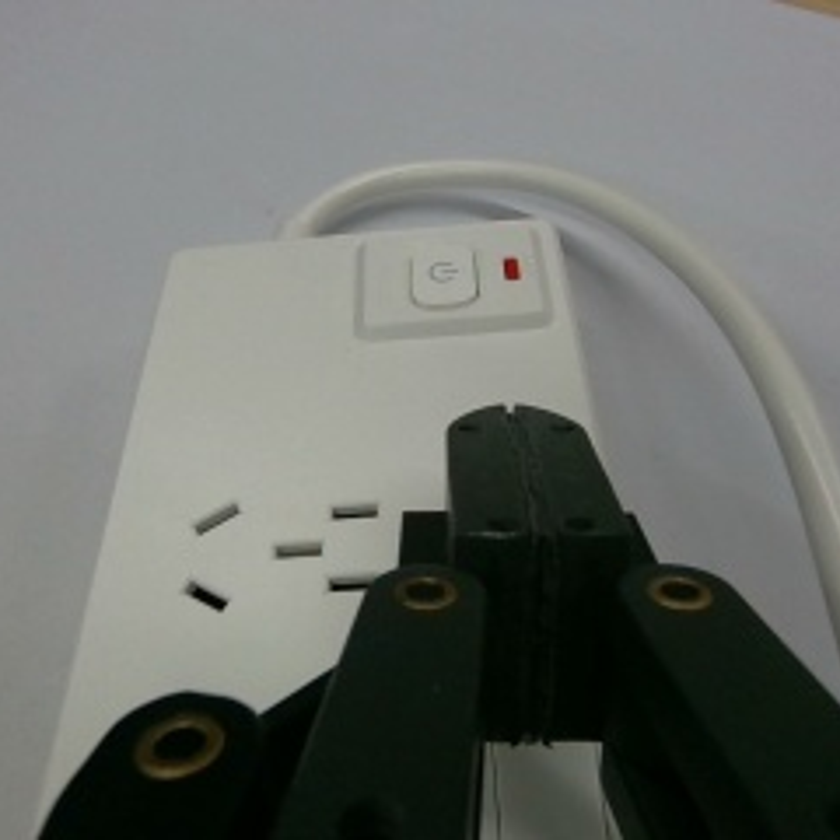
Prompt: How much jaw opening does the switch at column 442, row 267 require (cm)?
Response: 1.3

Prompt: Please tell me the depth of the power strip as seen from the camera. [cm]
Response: 14.8

